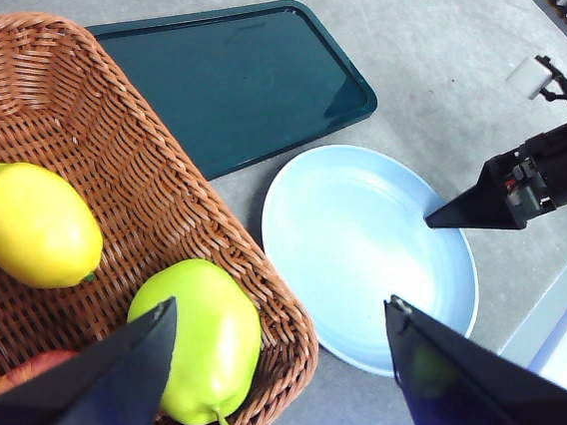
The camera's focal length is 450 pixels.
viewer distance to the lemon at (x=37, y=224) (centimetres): 23.4
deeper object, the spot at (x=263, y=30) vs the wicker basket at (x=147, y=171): spot at (x=263, y=30)
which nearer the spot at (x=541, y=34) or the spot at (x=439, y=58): spot at (x=439, y=58)
